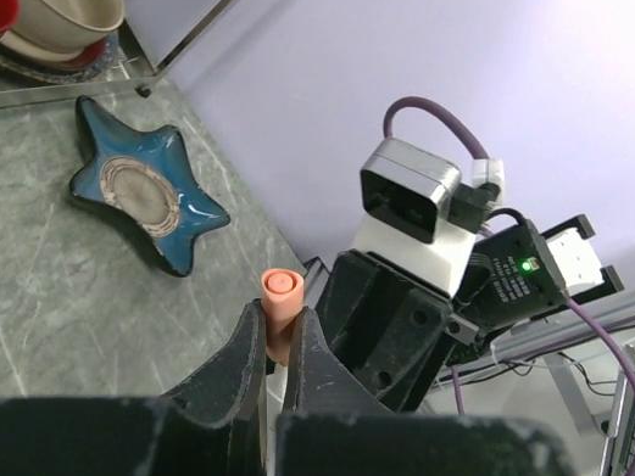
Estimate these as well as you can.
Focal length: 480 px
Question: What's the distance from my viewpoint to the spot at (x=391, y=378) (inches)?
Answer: Around 8.4in

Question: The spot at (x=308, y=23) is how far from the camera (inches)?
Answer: Around 27.8in

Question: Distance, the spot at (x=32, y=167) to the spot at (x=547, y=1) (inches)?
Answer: Around 25.0in

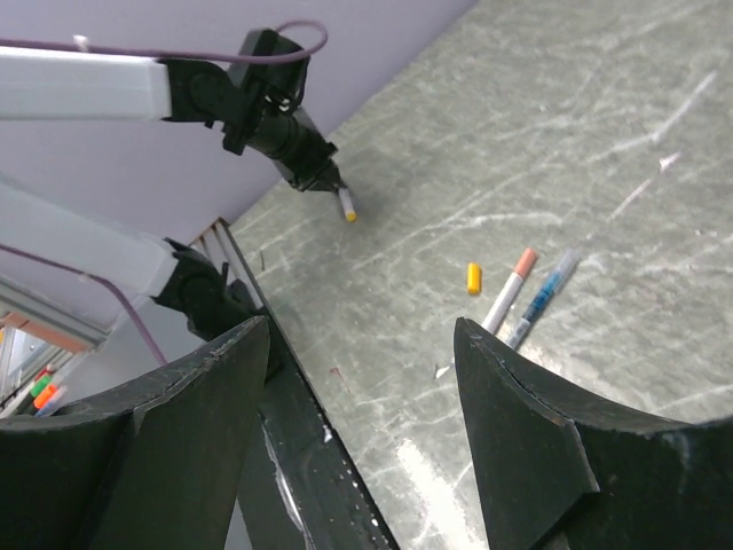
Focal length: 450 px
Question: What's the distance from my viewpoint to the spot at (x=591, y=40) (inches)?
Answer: Around 23.0in

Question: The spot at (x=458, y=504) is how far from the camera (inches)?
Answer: Around 14.0in

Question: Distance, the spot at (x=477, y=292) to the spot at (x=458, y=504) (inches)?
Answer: Around 7.7in

